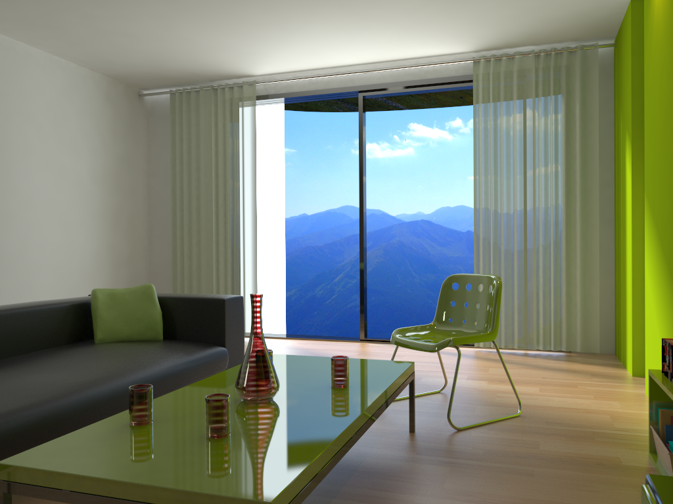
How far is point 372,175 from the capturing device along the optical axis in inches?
465

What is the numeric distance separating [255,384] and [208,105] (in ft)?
14.7

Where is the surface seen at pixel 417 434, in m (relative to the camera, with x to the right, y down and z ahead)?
(0.40, 0.89, 2.84)

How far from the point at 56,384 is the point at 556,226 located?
13.2 feet

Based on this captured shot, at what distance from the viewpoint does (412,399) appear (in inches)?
113

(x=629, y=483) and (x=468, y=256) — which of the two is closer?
(x=629, y=483)

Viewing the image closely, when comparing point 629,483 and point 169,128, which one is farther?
point 169,128

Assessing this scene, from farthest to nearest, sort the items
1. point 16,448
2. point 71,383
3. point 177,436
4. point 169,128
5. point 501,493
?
point 169,128
point 71,383
point 501,493
point 16,448
point 177,436

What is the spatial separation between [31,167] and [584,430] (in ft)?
15.1

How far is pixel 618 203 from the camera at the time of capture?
471cm

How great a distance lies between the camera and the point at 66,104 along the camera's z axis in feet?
17.3

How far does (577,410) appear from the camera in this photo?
325cm

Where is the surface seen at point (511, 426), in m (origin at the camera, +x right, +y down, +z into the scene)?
(0.89, 0.89, 2.97)

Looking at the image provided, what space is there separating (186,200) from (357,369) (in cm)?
390

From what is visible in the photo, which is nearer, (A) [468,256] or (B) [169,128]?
(B) [169,128]

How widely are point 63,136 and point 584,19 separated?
4.47 m

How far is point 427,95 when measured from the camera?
38.0ft

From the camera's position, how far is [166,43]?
192 inches

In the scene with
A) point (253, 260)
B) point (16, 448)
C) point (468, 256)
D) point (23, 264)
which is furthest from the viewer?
point (468, 256)

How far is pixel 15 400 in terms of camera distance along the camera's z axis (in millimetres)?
2160

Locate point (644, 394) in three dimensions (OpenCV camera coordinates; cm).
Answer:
(189, 88, 358)

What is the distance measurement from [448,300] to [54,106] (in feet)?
12.8

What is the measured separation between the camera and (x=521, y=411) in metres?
3.16
